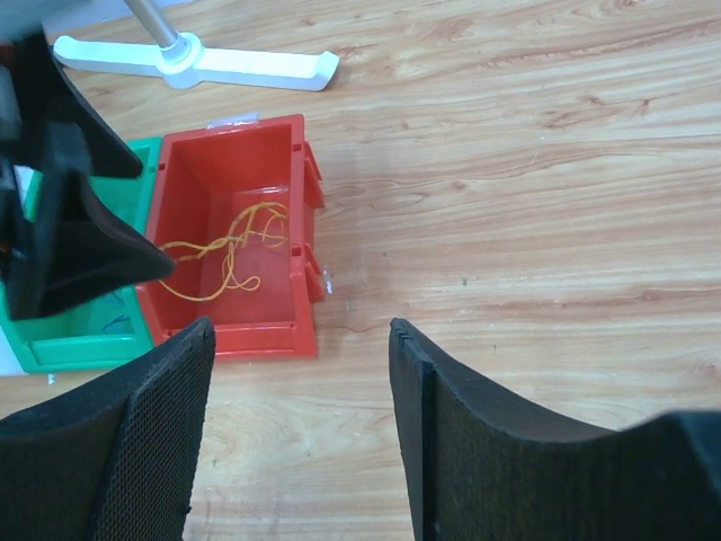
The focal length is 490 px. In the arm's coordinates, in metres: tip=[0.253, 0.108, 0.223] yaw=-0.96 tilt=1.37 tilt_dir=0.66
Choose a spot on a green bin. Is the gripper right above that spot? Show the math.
Green bin: pixel (89, 338)
Where the gripper would land: (385, 439)
Gap right in the picture ~ -0.216 m
Gap up in the picture ~ 0.072 m
Picture right, in the arm's axes = (cos(yaw), sin(yaw)) = (cos(-0.96), sin(-0.96)) = (0.574, -0.819)
Picture up, in the arm's axes = (-sin(yaw), cos(yaw)) = (0.819, 0.574)
Move = gap right * picture right + gap up * picture up = -0.216 * (0.574, -0.819) + 0.072 * (0.819, 0.574) = (-0.065, 0.218) m
New position = tip + move = (0.253, 0.108) + (-0.065, 0.218) = (0.188, 0.326) m
Distance to move = sqrt((-0.065)**2 + 0.218**2) = 0.227 m
Lined up (within 0.02 m)? 0.227 >= 0.02, so no
